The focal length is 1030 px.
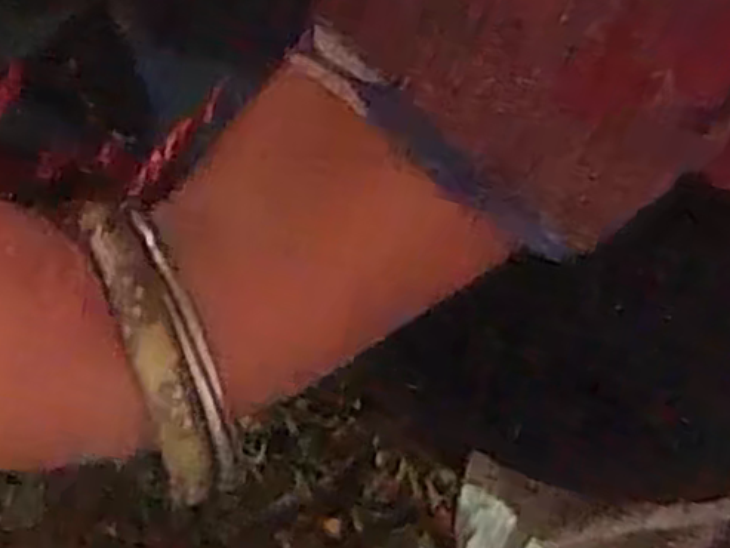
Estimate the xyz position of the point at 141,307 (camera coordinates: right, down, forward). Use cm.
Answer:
(-4.2, 0.6, 19.1)

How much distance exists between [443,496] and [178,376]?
0.176m

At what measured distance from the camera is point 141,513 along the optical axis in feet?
1.088

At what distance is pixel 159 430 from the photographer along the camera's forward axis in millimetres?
193

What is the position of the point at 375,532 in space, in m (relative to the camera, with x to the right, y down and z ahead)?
(0.003, 0.086, 0.342)

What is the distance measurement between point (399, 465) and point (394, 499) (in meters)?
0.012

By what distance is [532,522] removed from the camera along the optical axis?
1.096 ft

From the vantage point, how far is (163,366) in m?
0.191

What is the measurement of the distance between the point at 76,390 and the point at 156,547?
0.158 m

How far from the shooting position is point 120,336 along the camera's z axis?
190 mm

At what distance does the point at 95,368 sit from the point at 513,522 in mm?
186

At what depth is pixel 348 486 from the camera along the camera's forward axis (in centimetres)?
34.4

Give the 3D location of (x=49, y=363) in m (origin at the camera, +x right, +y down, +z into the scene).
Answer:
(-0.059, 0.017, 0.186)

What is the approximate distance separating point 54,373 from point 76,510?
16.3 centimetres

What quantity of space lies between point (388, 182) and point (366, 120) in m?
0.014

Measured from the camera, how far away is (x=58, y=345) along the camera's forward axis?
186 millimetres

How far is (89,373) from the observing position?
7.40 inches

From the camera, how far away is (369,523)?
343 millimetres
